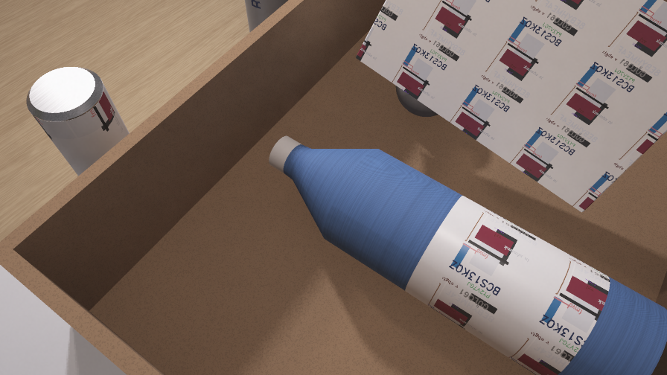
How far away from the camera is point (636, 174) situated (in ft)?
1.59

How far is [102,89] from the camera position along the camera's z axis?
0.36 m

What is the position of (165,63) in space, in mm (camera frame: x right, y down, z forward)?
(-523, -386, 1533)

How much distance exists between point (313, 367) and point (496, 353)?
14.5cm

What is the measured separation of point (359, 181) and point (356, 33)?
0.846 feet

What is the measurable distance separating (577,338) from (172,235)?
12.94 inches

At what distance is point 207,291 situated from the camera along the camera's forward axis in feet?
1.35

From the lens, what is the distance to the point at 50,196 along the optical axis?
1269mm

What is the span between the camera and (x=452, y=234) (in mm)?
347

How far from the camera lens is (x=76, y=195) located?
323 millimetres

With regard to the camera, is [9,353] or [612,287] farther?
[9,353]

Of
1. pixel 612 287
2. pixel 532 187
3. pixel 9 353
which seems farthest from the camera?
pixel 532 187

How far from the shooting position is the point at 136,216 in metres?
0.39

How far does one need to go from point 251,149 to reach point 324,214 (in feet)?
0.48

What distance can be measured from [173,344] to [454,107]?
0.29 metres

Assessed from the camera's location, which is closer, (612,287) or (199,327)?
(612,287)

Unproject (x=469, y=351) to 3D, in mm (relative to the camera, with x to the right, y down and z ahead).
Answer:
(107, 130, 389)

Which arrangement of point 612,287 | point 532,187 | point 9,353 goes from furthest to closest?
1. point 532,187
2. point 9,353
3. point 612,287

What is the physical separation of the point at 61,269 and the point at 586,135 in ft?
1.30

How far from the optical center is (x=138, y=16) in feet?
5.41

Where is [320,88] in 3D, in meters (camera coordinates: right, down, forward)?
(-0.014, -0.108, 0.537)

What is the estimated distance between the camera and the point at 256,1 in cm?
45.1

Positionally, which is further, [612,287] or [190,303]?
[190,303]
